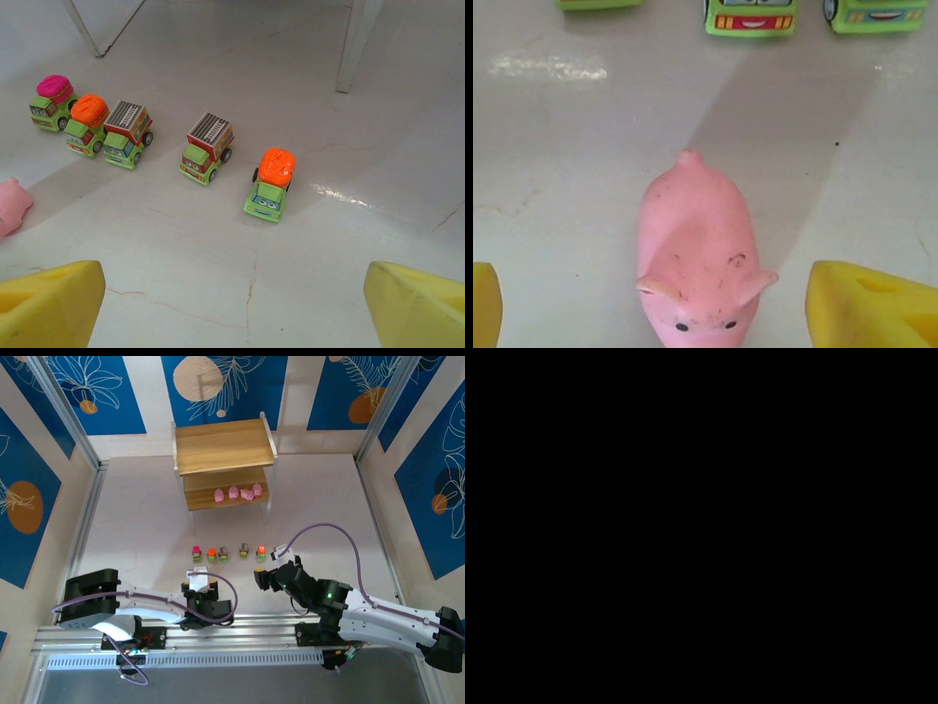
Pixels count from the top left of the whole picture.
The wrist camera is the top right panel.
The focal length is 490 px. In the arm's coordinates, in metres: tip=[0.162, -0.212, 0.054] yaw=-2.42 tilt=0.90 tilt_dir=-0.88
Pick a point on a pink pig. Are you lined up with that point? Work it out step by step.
Pink pig: at (696, 270)
Going straight down, the gripper lands at: (650, 295)
Gap right in the picture ≈ 0.011 m
Gap up in the picture ≈ 0.005 m
Picture right, in the arm's axes = (cos(yaw), sin(yaw)) = (cos(-2.42), sin(-2.42)) = (-0.751, -0.661)
Picture up, in the arm's axes = (-sin(yaw), cos(yaw)) = (0.661, -0.751)
Move = gap right × picture right + gap up × picture up = 0.011 × (-0.751, -0.661) + 0.005 × (0.661, -0.751) = (-0.005, -0.011) m
Target = tip + move = (0.162, -0.212) + (-0.005, -0.011) = (0.157, -0.223) m
Distance to move = √((-0.005)² + (-0.011)²) = 0.012 m
Lined up (within 0.02 m)? 0.012 < 0.02, so yes
